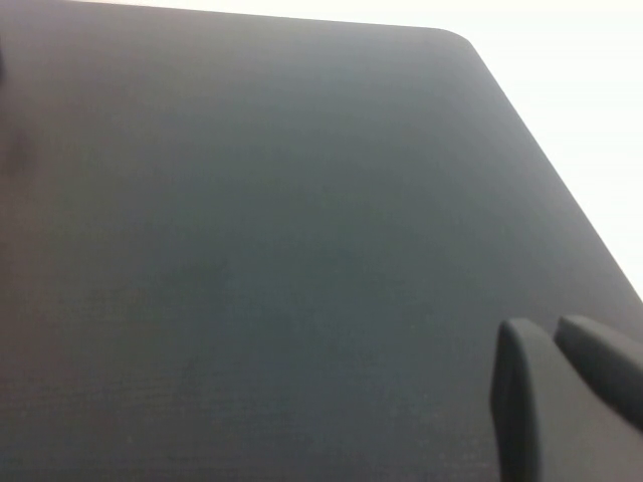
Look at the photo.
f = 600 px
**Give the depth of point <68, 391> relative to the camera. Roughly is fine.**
Its depth is about 0.26 metres.

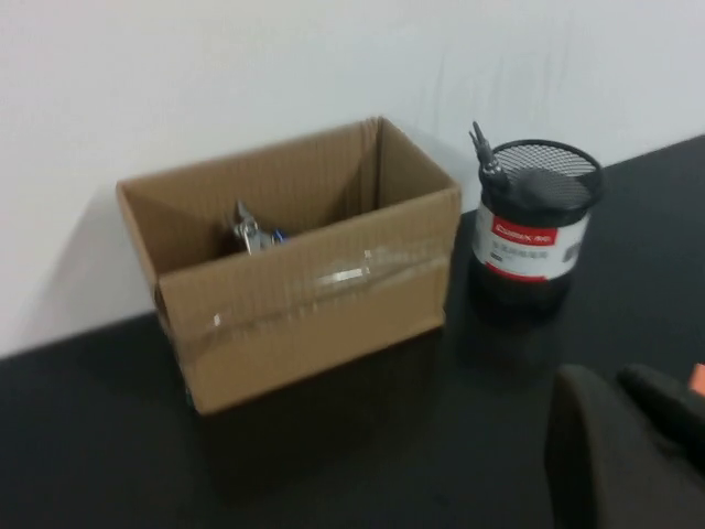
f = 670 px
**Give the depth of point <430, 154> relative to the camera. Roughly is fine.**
Its depth is about 0.59 metres.

